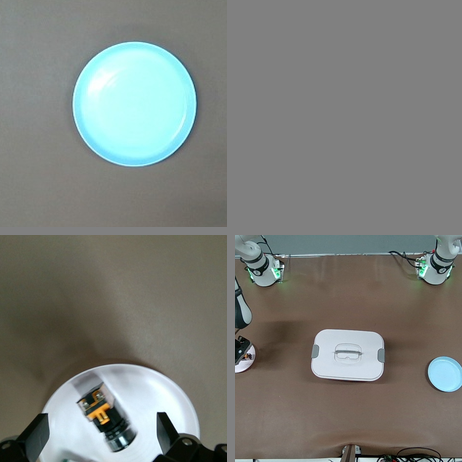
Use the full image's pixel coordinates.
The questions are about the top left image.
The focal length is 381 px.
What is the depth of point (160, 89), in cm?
57.5
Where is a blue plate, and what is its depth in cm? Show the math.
Pixel: (134, 103)
Endpoints: (72, 104), (197, 104)
Apparent size = 197 − 72 = 125 px
Real size ≈ 18.8 cm
Depth = focal length × real size ÷ apparent size = 381 × 18.8 ÷ 125 = 57.3 cm
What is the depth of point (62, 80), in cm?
58.9
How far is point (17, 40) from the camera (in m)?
0.584
